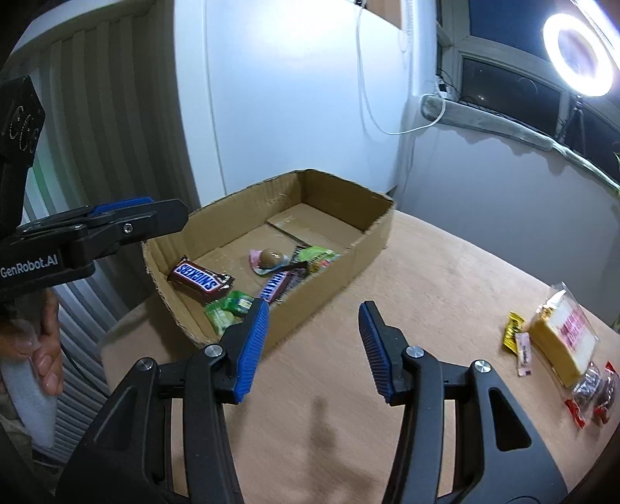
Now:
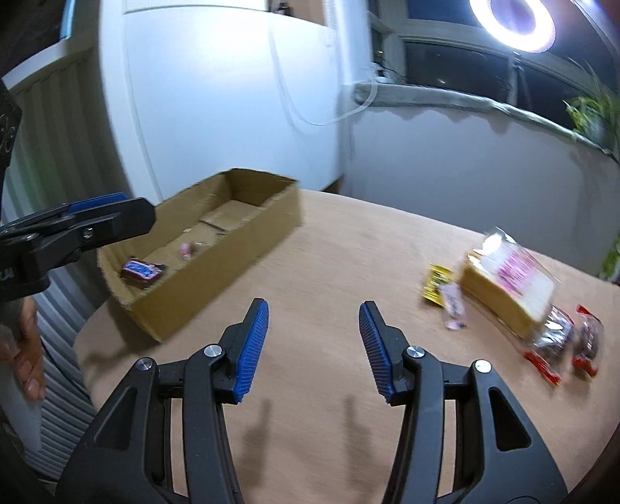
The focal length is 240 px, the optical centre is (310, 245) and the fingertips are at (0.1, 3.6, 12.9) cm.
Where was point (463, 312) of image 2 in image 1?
[530, 360]
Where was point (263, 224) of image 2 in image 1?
[363, 248]
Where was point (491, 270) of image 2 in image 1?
[557, 325]
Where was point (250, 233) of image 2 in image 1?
[351, 258]
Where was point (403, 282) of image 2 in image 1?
[487, 327]
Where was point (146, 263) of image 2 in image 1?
[204, 270]
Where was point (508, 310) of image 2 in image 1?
[562, 362]
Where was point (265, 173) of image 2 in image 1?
[351, 183]
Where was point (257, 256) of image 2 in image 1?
[347, 280]
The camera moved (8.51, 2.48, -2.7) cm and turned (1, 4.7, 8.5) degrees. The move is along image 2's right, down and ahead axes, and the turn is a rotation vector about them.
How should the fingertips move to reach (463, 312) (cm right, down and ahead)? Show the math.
Same point in image 1: (530, 360)
Lens distortion: too large to triangulate
Depth ~ 19.3 cm
Right of the camera ~ 15.0 cm
Down from the camera ~ 6.6 cm
Offset = (right, down, depth) - fingertips = (15.0, 6.6, 19.3) - (0.1, 3.6, 12.9) = (14.9, 3.0, 6.4) cm
If I closed now, would that point be between the fingertips? no
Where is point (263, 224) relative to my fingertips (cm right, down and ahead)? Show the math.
Same point in image 1: (363, 248)
Lens distortion: small
Corrected for the turn = (363, 248) rotated by (-1, -4.7, -8.5) degrees = (343, 246)
Parallax in x = 343 - 263 = 80 px
Pixels from centre = 343 - 310 = 33 px
Depth = (focal length * move right - pixels from centre * move ahead) / parallax = (240 * 8.51 - 33 * (-2.7)) / 80 = (2042.4 - (-89.1)) / 80 = 2131.5 / 80 = 26.6 cm
Right of the camera = (x - centre x) * depth / focal length = (263 - 310) * 26.6 / 240 = -5.2 cm
Down from the camera = (y - centre y) * depth / focal length = (224 - 245) * 26.6 / 240 = -2.3 cm
Offset = (right, down, depth) - fingertips = (-5.2, -2.3, 26.6) - (0.1, 3.6, 12.9) = (-5.3, -5.9, 13.7) cm
If I closed now, would that point be between the fingertips? no
